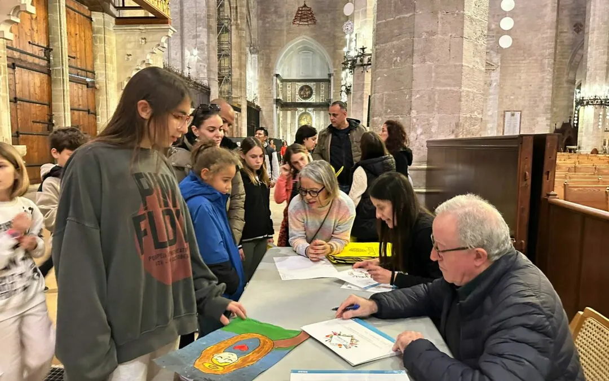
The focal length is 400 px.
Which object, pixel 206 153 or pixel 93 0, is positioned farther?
pixel 93 0

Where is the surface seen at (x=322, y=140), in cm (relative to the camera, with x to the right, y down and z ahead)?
(19, -52, 421)

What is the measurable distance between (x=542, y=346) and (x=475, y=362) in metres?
0.23

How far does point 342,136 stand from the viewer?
412cm

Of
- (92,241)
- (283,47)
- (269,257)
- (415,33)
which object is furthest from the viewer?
(283,47)

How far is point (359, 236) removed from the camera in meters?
3.50

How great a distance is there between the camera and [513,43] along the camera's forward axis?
18.2 metres

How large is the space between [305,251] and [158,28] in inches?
255

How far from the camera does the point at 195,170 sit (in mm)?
2172

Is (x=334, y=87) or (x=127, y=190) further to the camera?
(x=334, y=87)

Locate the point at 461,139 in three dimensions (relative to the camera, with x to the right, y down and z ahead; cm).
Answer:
(149, -49, 381)

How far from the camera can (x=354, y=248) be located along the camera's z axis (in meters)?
2.68

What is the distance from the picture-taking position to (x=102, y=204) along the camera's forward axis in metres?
1.24

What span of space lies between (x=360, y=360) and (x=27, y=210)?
70.0 inches

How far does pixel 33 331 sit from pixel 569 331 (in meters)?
2.14

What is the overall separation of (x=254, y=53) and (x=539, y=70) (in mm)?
15570

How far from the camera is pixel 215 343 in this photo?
1.38m

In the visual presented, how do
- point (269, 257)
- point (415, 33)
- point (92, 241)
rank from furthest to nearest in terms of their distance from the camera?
point (415, 33) > point (269, 257) > point (92, 241)

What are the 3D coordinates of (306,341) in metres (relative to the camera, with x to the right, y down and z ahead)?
(0.01, 0.53, 1.41)

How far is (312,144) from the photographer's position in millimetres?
4453

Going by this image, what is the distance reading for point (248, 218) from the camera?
297 centimetres

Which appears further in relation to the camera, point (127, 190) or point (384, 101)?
point (384, 101)

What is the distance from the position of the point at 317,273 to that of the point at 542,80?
19671 millimetres
